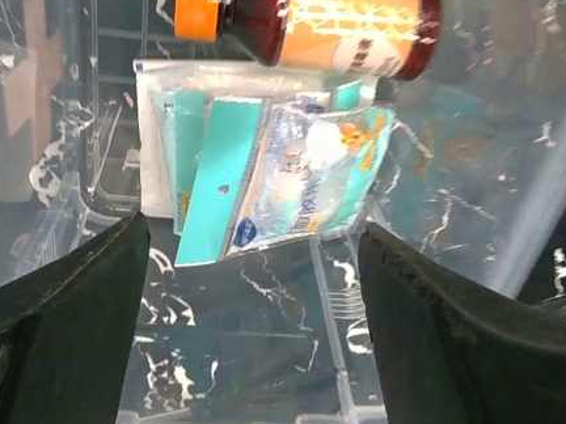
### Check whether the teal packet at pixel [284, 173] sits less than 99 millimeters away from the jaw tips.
yes

